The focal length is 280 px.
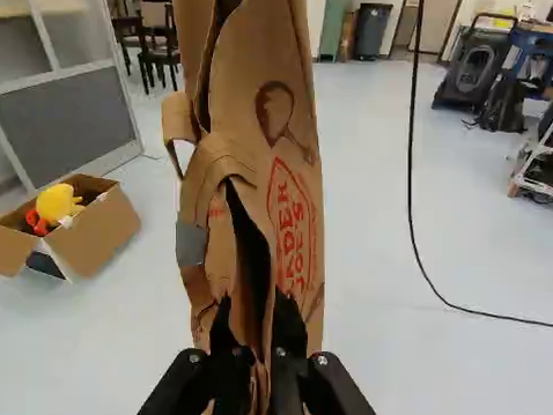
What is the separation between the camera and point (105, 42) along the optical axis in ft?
5.349

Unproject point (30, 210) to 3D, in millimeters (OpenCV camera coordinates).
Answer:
(-999, 11, 1058)

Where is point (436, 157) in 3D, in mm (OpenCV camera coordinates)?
(1392, -426, 2575)

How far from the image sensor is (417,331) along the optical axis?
112.4cm

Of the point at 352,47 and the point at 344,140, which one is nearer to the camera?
the point at 344,140

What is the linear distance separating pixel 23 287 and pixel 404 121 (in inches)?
140.99

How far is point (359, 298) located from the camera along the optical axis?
1.236 m

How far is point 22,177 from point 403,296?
2.040 metres

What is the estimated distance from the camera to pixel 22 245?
0.951 metres

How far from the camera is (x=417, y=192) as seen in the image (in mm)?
2070

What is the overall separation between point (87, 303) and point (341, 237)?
1294 mm

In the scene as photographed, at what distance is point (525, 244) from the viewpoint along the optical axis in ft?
5.407

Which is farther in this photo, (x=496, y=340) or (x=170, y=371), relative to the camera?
(x=496, y=340)

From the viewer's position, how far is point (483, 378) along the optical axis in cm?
97.9

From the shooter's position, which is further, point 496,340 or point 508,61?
point 508,61

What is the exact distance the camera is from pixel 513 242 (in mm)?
1658

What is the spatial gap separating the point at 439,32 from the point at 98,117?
781.0 cm

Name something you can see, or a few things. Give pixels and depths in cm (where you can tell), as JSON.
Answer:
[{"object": "grocery bag", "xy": [293, 199]}, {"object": "floor", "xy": [87, 380], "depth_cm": 84.4}]
